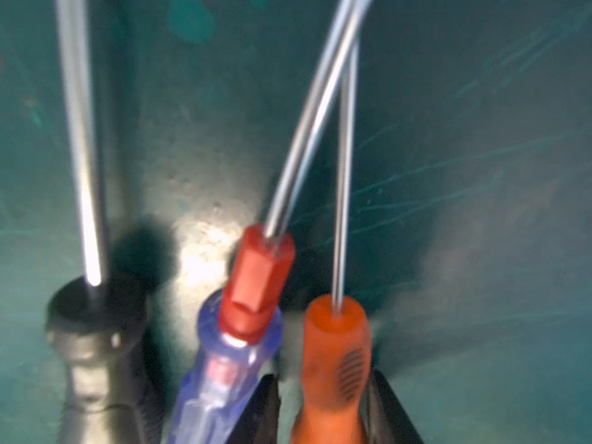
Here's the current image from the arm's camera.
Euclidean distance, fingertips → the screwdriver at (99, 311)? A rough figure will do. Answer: Close to 0.07 m.
